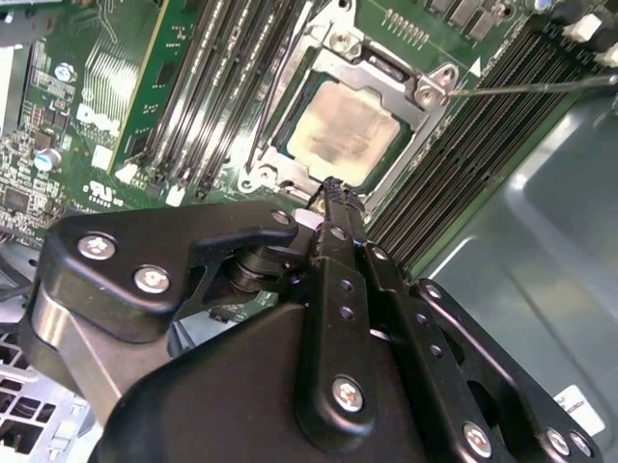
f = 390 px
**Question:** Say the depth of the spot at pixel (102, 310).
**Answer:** 6.5 cm.

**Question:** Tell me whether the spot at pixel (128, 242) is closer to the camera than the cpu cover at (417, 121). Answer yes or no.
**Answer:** Yes.

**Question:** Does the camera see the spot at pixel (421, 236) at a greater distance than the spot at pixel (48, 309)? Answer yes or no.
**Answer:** Yes.

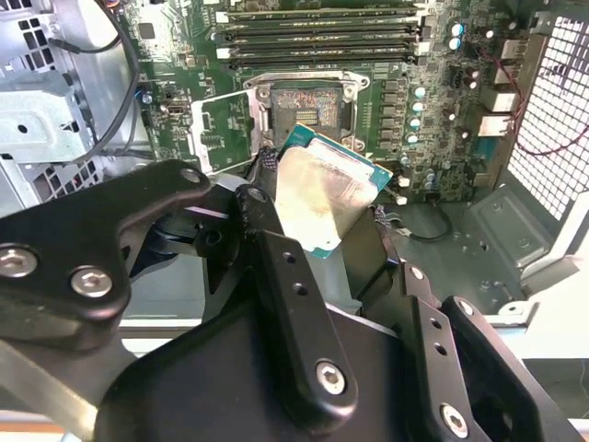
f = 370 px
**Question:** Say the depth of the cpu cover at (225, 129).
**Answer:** 32.2 cm.

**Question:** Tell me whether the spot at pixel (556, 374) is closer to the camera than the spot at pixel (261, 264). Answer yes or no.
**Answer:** No.

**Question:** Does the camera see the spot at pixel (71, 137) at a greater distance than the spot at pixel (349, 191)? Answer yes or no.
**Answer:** Yes.

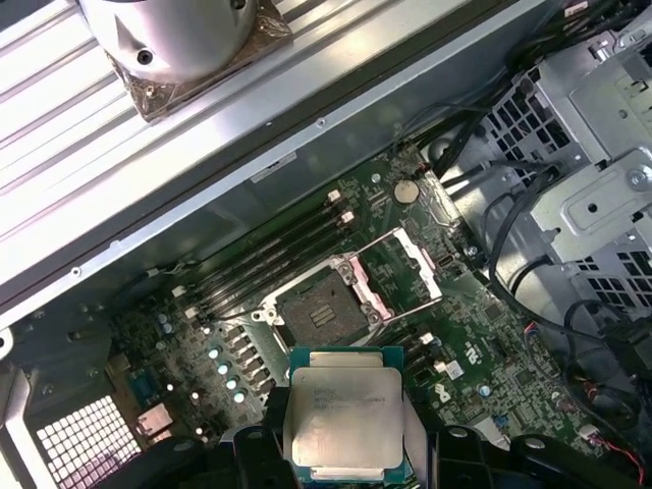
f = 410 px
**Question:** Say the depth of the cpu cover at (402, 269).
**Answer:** 33.7 cm.

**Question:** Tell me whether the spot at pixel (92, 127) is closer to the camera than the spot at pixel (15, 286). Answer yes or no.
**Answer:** No.

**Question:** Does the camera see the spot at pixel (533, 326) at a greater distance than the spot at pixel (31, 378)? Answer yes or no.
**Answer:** Yes.

